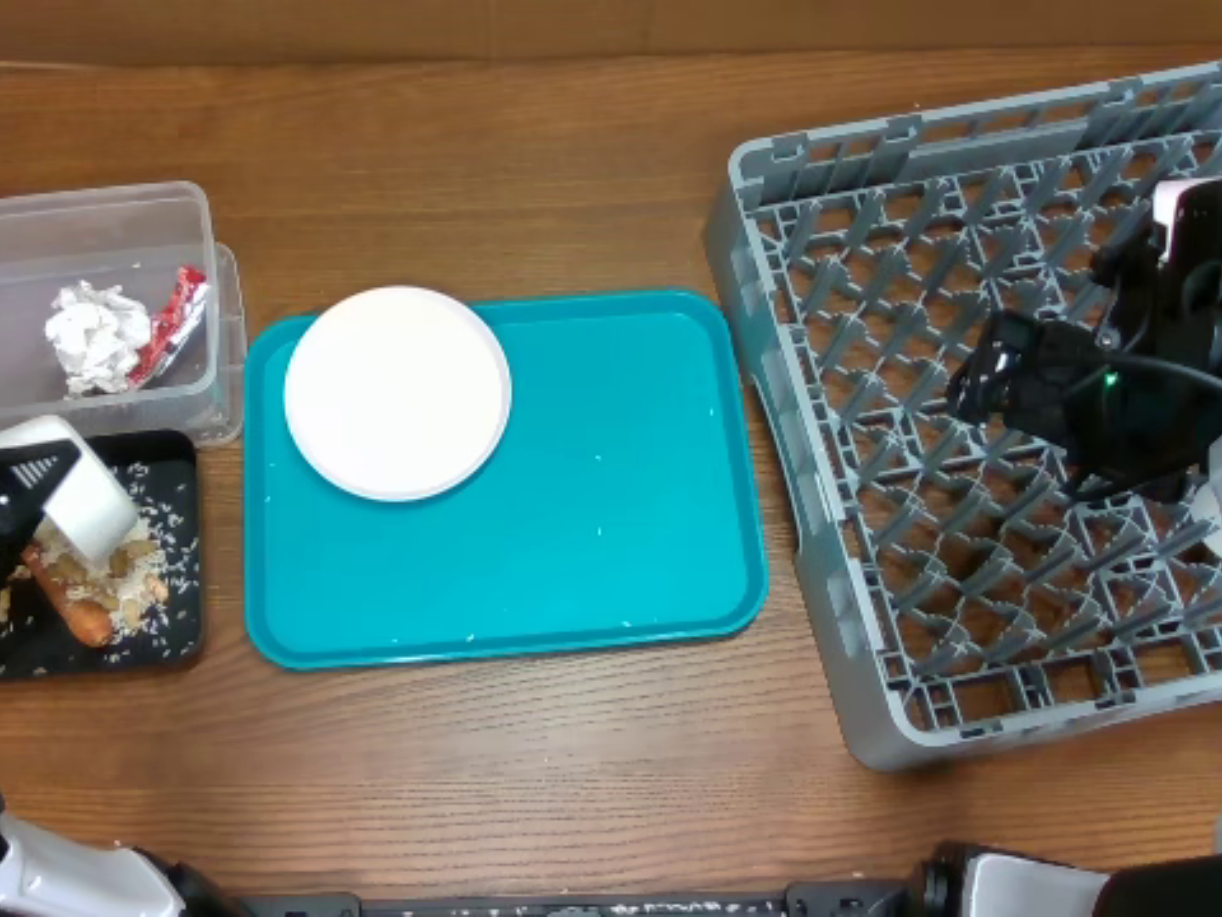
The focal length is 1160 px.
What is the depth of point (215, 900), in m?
0.706
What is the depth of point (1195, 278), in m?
0.558
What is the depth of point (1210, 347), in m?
0.484
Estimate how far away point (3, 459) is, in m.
0.761
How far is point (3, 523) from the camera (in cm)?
73.2
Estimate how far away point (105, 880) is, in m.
0.629
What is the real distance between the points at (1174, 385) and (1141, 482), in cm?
17.0
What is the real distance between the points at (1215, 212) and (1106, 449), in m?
0.137
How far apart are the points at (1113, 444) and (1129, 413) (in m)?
0.034
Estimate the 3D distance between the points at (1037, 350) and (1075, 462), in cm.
7.2
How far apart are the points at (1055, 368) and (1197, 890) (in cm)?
31.3
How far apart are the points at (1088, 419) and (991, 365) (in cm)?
6.2
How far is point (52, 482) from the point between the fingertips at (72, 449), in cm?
3.2
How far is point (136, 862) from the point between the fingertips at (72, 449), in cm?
27.6
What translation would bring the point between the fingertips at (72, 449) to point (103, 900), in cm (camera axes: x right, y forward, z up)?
8.5, -18.6, -23.5
